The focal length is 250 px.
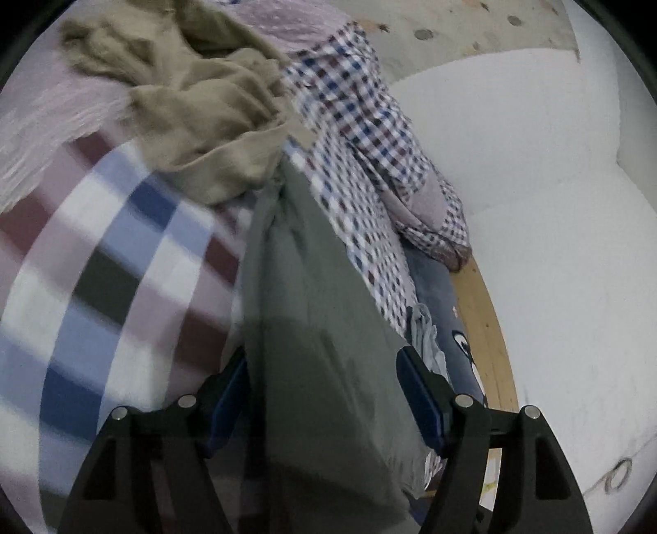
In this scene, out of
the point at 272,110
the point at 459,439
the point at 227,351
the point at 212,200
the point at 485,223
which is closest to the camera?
the point at 459,439

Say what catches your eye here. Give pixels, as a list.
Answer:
- green shirt (311,328)

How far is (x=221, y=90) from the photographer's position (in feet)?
0.412

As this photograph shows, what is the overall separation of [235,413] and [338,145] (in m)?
0.652

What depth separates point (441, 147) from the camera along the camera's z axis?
1.155 metres

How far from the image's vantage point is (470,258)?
4.410 feet

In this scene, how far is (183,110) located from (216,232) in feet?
0.269

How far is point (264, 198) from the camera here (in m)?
0.168

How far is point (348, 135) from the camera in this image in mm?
670

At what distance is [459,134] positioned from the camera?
1.066 meters

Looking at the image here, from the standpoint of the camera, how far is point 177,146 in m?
0.106

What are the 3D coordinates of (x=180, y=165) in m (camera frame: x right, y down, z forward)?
(-0.075, -0.062, 0.106)

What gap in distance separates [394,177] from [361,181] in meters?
0.180

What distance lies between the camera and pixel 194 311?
9.8 cm

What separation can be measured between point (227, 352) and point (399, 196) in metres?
0.893

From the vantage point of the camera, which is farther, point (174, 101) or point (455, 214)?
point (455, 214)

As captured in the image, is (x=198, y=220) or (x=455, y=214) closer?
(x=198, y=220)

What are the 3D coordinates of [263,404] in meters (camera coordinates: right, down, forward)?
(-0.026, 0.052, 0.100)
